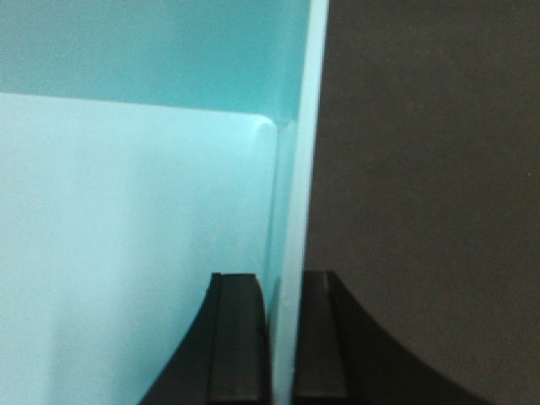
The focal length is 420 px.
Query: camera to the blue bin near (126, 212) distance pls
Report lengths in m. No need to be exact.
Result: 0.21 meters, roughly.
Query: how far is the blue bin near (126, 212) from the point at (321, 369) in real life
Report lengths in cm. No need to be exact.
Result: It's about 15 centimeters.
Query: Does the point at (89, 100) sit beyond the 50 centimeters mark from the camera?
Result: No.
